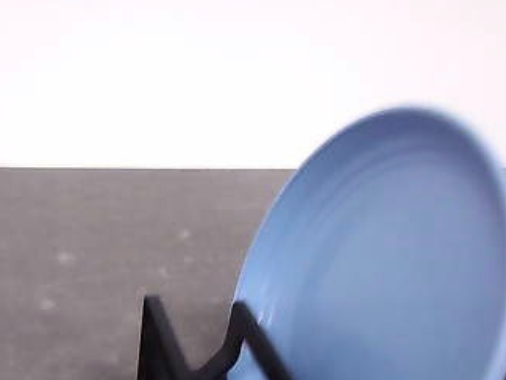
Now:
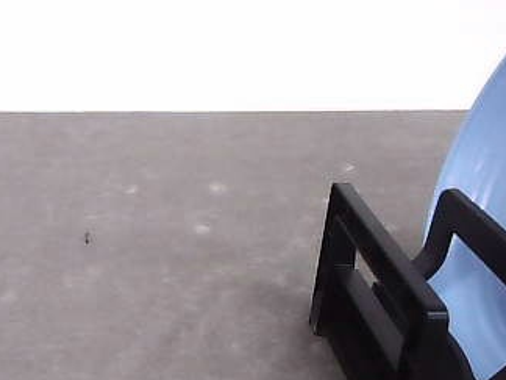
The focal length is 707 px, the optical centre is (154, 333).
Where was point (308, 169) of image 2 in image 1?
[149, 236]
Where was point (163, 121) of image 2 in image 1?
[19, 179]
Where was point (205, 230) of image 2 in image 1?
[50, 306]
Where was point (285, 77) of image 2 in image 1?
[133, 138]
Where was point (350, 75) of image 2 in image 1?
[192, 138]
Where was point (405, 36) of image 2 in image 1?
[238, 105]
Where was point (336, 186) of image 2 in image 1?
[147, 299]
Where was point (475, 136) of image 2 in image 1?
[266, 246]
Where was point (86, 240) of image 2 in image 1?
out of view
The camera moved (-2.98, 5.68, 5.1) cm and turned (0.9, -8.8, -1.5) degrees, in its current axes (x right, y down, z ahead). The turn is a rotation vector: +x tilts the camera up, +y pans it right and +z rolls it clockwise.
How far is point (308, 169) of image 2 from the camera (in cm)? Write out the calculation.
In image 1: (149, 236)
Lens distortion: small
Without the rotation = (149, 236) rotated by (-0.9, 8.8, 1.5) degrees = (261, 248)
Shift in y = 248 - 169 = 79 px
Pixels from centre = 248 - 333 = -85 px
Depth = (focal length * move down - pixels from centre * move ahead) / shift = (707 * 5.68 - (-85) * 5.1) / 79 = (4015.76 - (-433.5)) / 79 = 4449.26 / 79 = 56.3 cm
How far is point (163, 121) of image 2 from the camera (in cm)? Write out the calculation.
In image 1: (19, 179)
Lens distortion: small
Without the rotation = (19, 179) rotated by (-0.9, 8.8, 1.5) degrees = (133, 191)
Shift in y = 191 - 121 = 70 px
Pixels from centre = 191 - 333 = -142 px
Depth = (focal length * move down - pixels from centre * move ahead) / shift = (707 * 5.68 - (-142) * 5.1) / 70 = (4015.76 - (-724.2)) / 70 = 4739.96 / 70 = 67.7 cm
